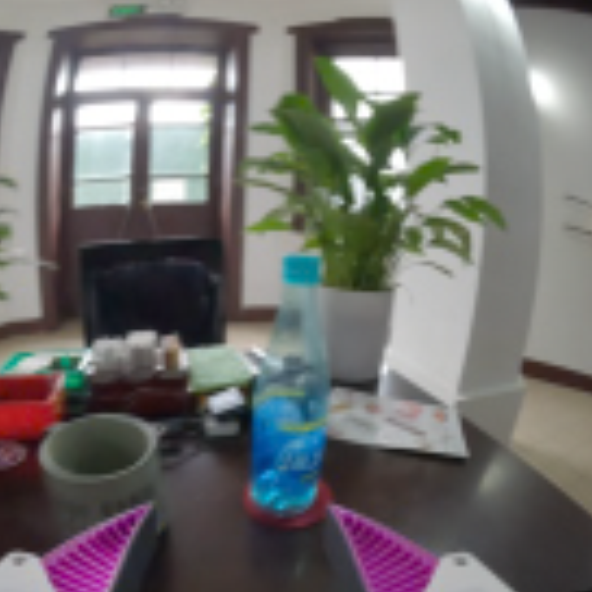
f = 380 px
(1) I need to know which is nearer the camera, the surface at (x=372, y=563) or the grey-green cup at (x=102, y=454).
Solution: the surface at (x=372, y=563)
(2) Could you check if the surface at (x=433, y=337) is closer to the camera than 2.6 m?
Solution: yes
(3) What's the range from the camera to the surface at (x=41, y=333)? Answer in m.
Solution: 2.850 m
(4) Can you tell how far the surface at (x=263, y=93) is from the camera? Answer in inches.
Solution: 123.6 in
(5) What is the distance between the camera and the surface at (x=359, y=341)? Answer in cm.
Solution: 59.8 cm
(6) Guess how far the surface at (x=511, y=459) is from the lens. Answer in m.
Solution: 0.334 m
